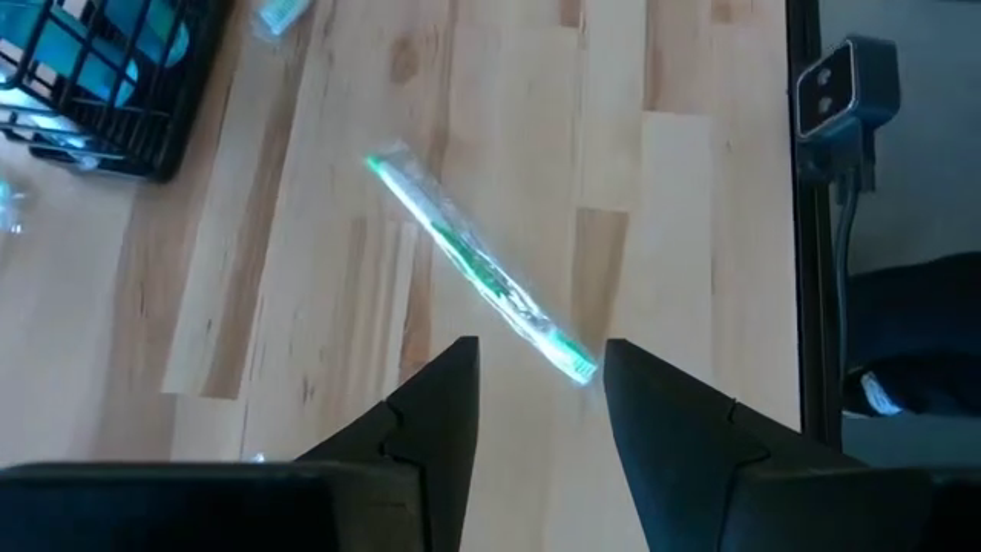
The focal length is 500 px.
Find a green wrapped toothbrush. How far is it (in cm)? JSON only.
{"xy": [479, 273], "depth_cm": 28.4}
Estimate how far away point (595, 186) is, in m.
0.30
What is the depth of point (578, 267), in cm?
29.2
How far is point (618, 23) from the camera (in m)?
0.33
